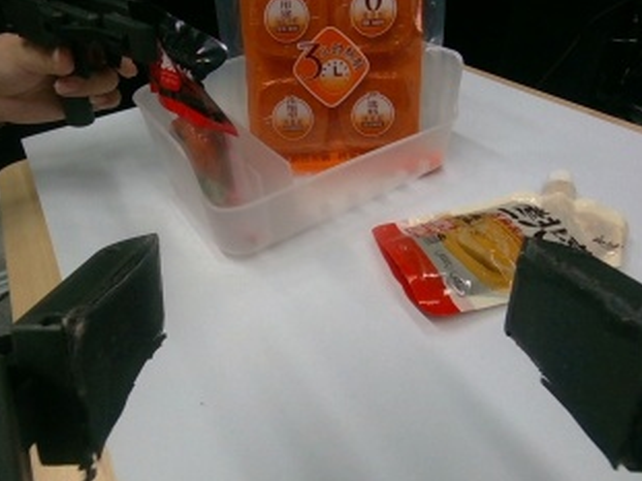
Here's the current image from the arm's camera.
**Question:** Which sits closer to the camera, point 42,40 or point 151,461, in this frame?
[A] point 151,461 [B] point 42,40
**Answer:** [A] point 151,461

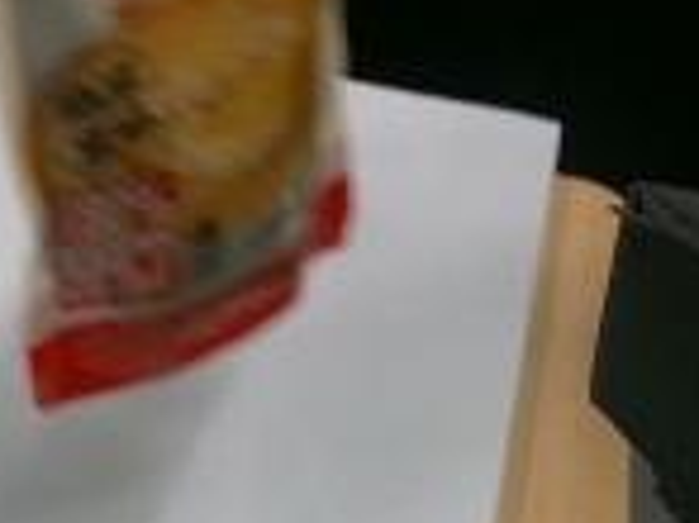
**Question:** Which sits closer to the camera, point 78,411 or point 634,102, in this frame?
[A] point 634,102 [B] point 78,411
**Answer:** [B] point 78,411

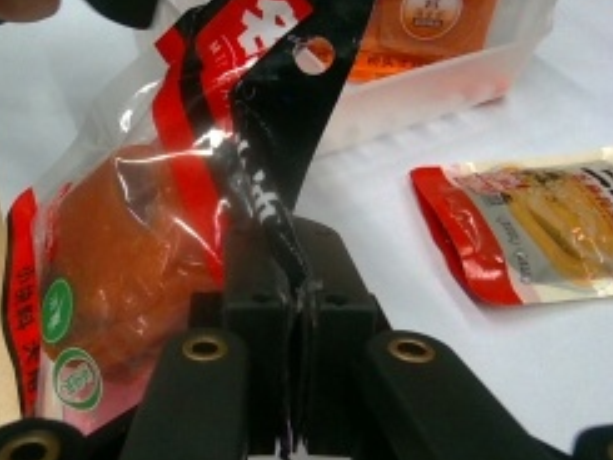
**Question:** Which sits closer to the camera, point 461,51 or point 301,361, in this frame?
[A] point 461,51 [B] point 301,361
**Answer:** [B] point 301,361

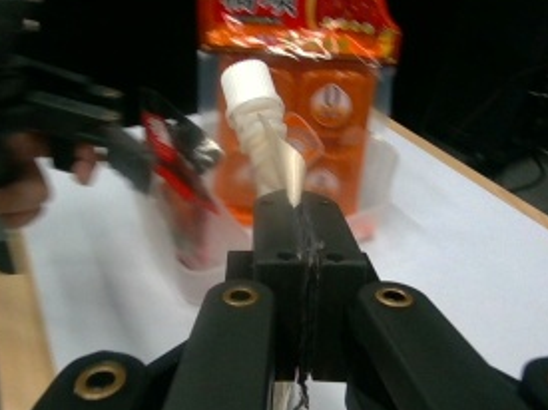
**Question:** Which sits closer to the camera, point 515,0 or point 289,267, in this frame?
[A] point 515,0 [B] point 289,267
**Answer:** [B] point 289,267

